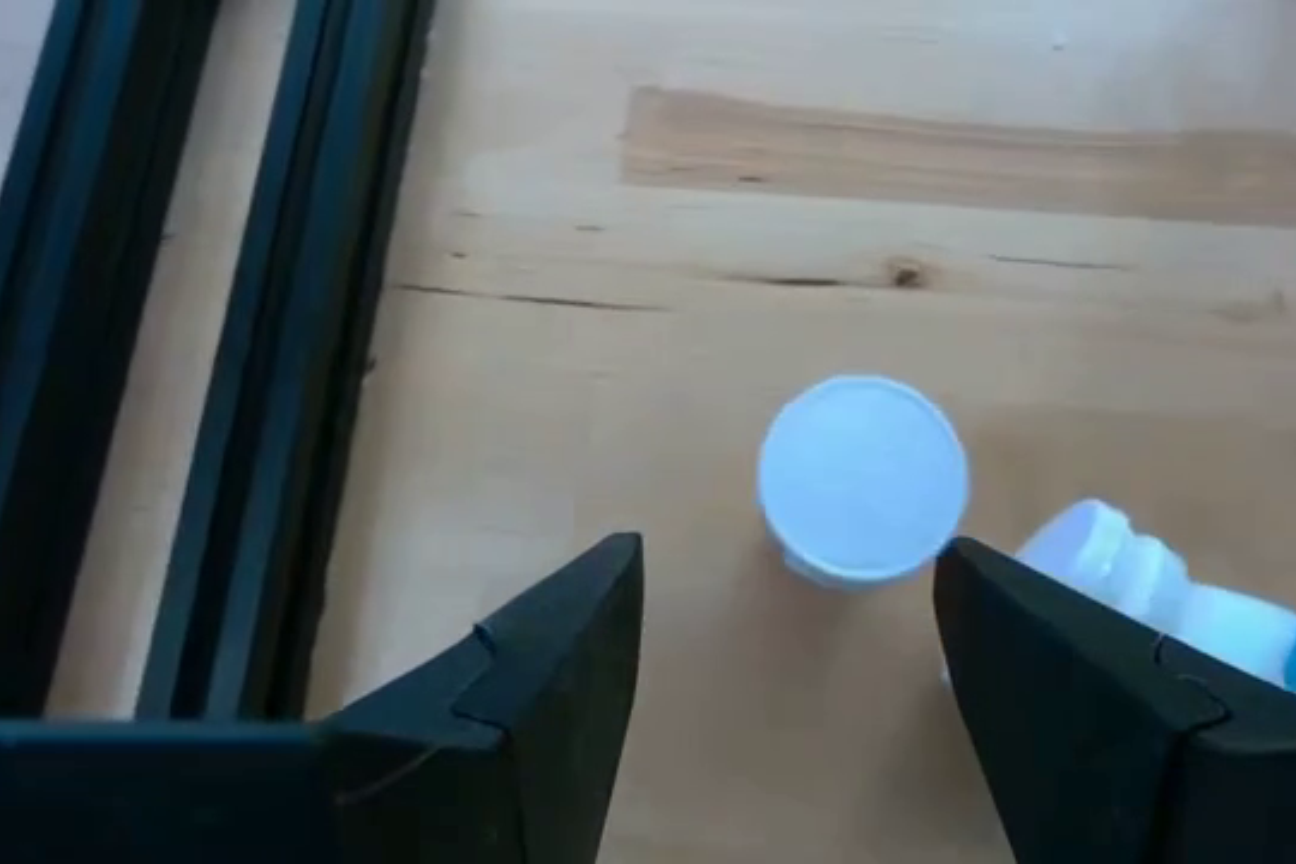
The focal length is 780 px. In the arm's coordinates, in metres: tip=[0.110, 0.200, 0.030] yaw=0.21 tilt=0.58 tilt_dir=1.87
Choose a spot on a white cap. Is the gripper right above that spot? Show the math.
White cap: pixel (865, 476)
Where the gripper would land: (804, 574)
Error right in the image ~ 0.007 m
Error up in the image ~ 0.011 m
Image right, in the arm's axes = (cos(yaw), sin(yaw)) = (cos(0.21), sin(0.21)) = (0.978, 0.208)
Image up, in the arm's axes = (-sin(yaw), cos(yaw)) = (-0.208, 0.978)
Move = error right * image right + error up * image up = 0.007 * (0.978, 0.208) + 0.011 * (-0.208, 0.978) = (0.005, 0.012) m
Goal = tip + move = (0.110, 0.200) + (0.005, 0.012) = (0.115, 0.212) m
Length of the move = sqrt(0.005**2 + 0.012**2) = 0.013 m
Lined up (within 0.02 m)? 0.013 < 0.02, so yes
